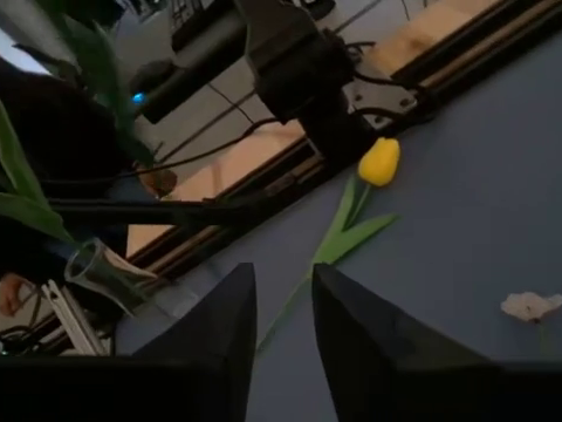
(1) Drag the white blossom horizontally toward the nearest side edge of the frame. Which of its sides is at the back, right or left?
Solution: left
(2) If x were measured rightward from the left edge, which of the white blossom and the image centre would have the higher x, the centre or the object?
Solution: the object
